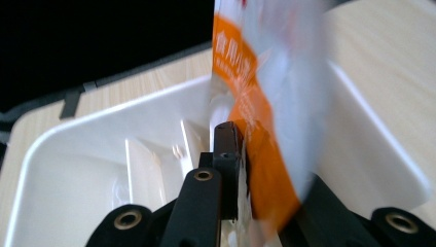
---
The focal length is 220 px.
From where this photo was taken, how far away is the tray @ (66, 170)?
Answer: Roughly 7.4 inches.
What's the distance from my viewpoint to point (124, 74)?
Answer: Its depth is about 43.1 inches.
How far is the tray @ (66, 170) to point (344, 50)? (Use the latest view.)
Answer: Roughly 13.0 inches in a straight line.
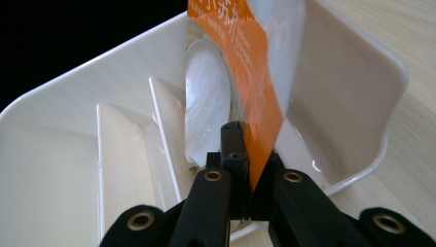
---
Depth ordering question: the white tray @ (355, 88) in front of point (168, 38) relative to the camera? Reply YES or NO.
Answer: YES
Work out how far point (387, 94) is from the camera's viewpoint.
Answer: Roughly 4.1 inches from the viewpoint.
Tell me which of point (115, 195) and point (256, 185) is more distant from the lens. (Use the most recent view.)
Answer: Point (115, 195) is more distant.
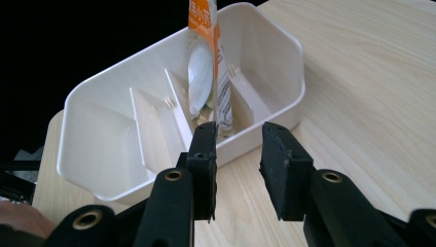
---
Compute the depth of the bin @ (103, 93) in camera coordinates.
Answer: Somewhere near 10.9 inches.
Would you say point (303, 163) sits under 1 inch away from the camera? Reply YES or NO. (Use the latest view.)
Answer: NO
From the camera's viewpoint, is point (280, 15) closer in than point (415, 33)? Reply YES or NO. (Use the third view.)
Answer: NO
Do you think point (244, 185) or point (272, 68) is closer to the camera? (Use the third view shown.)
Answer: Should be point (244, 185).
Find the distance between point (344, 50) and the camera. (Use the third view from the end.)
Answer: Around 11.1 inches.
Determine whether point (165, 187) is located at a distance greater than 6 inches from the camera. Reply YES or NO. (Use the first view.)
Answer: YES
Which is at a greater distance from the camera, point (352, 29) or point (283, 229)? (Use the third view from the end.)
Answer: I'd go with point (352, 29).
